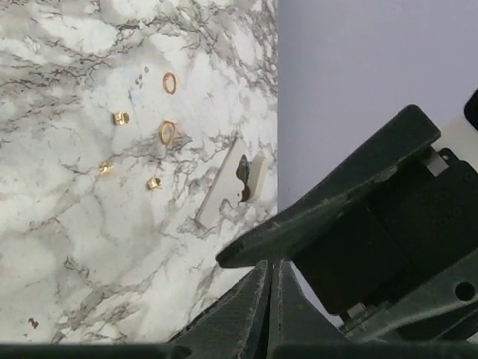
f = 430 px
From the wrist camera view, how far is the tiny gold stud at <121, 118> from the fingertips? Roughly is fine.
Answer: About 263 mm from the tiny gold stud at <121, 118>.
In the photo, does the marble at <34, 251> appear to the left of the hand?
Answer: Yes.
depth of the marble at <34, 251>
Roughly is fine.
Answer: Depth: 287 mm.
